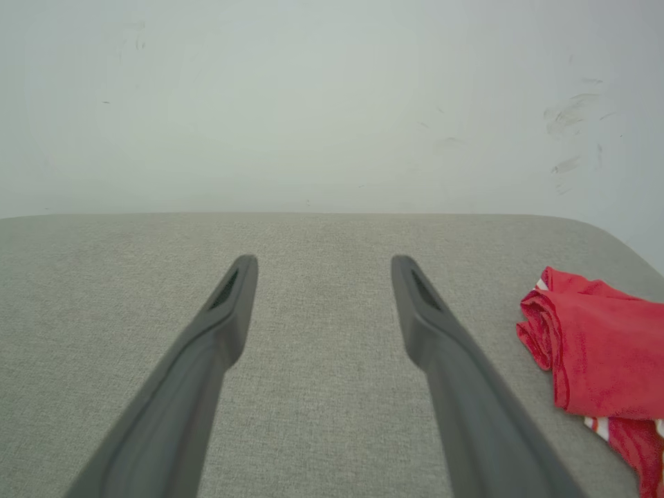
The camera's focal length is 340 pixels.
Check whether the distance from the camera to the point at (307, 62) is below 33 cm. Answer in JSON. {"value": false}
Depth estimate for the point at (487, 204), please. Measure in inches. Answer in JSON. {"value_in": 26.2}
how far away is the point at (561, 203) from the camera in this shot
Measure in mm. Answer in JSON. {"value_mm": 652}
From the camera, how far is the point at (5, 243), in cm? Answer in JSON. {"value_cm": 48.0}
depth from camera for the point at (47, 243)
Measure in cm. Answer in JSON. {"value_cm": 47.4}
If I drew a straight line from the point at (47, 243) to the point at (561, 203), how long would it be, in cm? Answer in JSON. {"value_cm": 87.8}
